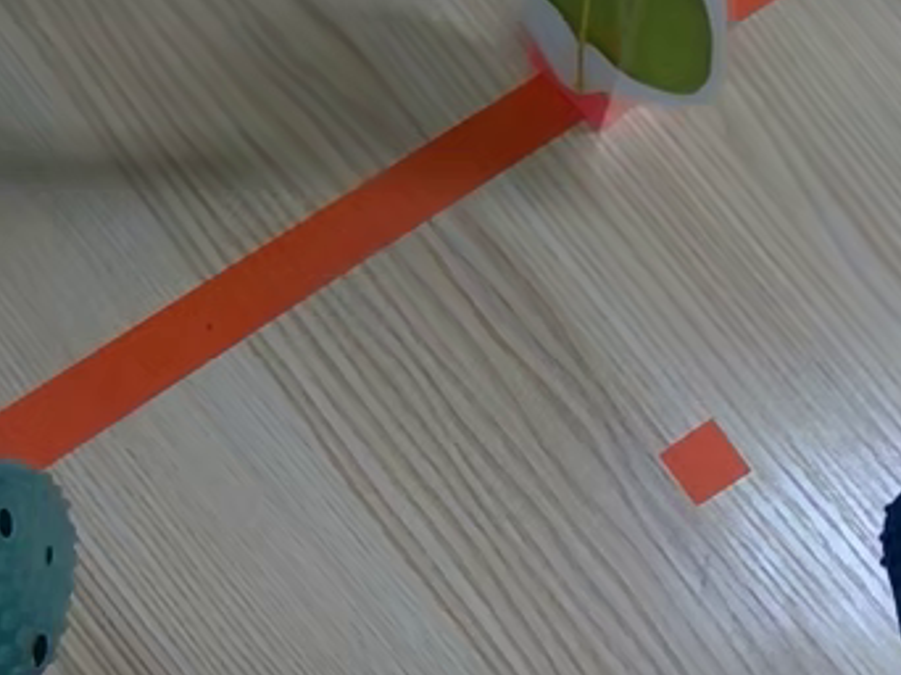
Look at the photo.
A gripper closing on the small orange square @ [702, 460] needs an opening of about 1.9 cm.
Judging by eye, the small orange square @ [702, 460] is 30.6 cm from the camera.
